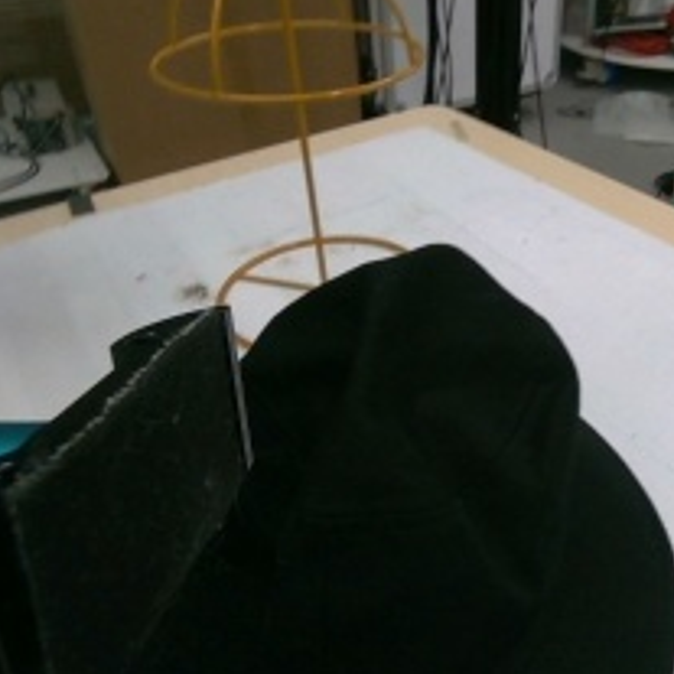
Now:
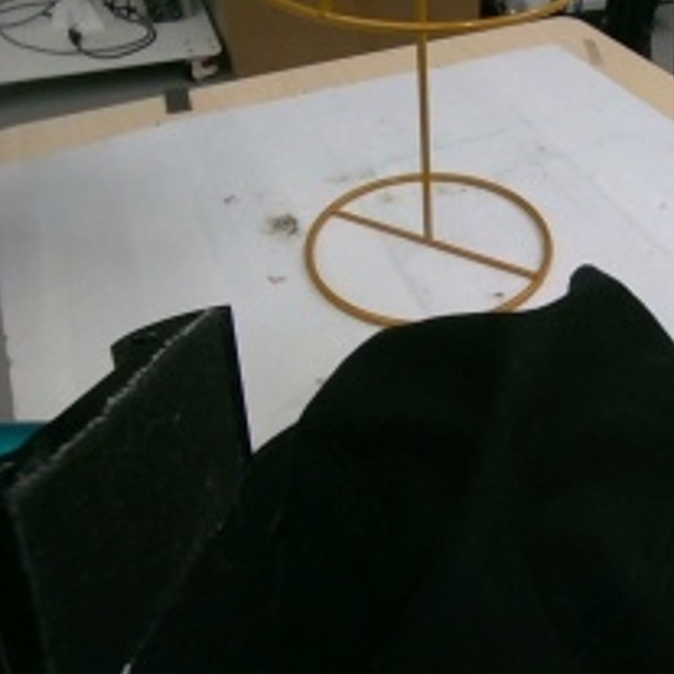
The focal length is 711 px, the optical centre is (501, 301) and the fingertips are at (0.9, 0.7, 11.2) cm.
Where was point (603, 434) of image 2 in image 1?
[455, 349]
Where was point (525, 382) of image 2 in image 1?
[386, 307]
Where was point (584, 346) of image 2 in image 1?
[431, 285]
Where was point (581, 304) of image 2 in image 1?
[426, 257]
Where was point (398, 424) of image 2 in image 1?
[305, 365]
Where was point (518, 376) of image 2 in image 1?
[380, 301]
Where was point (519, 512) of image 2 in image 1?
[394, 394]
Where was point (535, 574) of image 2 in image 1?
[410, 434]
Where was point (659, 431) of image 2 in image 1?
[497, 346]
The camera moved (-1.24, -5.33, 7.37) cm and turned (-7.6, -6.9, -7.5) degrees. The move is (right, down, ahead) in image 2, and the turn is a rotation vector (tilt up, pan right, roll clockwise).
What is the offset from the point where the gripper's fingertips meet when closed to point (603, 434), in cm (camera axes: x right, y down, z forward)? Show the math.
Same point in image 1: (455, 349)
Lens distortion: small
Corrected for the turn = (455, 349) rotated by (7.6, 6.9, 7.5) degrees = (541, 254)
Disparity in y = 254 − 434 = -180 px
Pixels from centre = 254 − 301 = -47 px
Depth = (focal length × move down − pixels from centre × move ahead) / disparity = (711 × (-5.33) − (-47) × 7.37) / (-180) = (-3789.63 − (-346.39)) / (-180) = -3443.24 / (-180) = 19.1 cm
Right of the camera = (x − centre x) × depth / focal length = (603 − 501) × 19.1 / 711 = 2.7 cm
Down from the camera = (y − centre y) × depth / focal length = (434 − 301) × 19.1 / 711 = 3.6 cm
Offset = (right, down, depth) − fingertips = (2.7, 3.6, 19.1) − (0.9, 0.7, 11.2) = (1.8, 2.9, 7.9) cm
Would closing now pinch that exact spot? no
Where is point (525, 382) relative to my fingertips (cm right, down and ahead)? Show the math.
Same point in image 1: (386, 307)
Lens distortion: small
Corrected for the turn = (386, 307) rotated by (7.6, 6.9, 7.5) degrees = (478, 203)
Disparity in y = 203 − 382 = -179 px
Pixels from centre = 203 − 301 = -98 px
Depth = (focal length × move down − pixels from centre × move ahead) / disparity = (711 × (-5.33) − (-98) × 7.37) / (-179) = (-3789.63 − (-722.26)) / (-179) = -3067.37 / (-179) = 17.1 cm
Right of the camera = (x − centre x) × depth / focal length = (525 − 501) × 17.1 / 711 = 0.6 cm
Down from the camera = (y − centre y) × depth / focal length = (382 − 301) × 17.1 / 711 = 1.9 cm
Offset = (right, down, depth) − fingertips = (0.6, 1.9, 17.1) − (0.9, 0.7, 11.2) = (-0.3, 1.2, 5.9) cm
Would closing now pinch that exact spot? no
